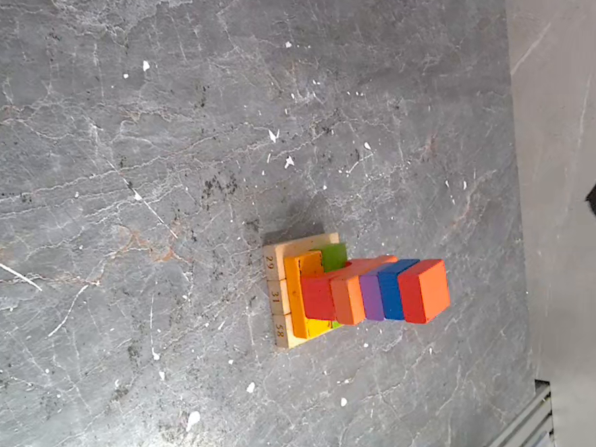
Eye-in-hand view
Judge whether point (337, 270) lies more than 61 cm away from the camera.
nope
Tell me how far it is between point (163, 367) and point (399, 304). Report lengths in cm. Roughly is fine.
15 cm
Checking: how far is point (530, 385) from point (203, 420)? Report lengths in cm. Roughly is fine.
62 cm
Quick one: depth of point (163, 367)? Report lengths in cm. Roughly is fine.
28 cm
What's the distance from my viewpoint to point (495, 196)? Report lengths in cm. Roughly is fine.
67 cm
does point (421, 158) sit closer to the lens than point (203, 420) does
nope
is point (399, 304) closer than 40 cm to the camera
yep
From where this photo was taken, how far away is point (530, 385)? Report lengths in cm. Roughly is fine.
73 cm
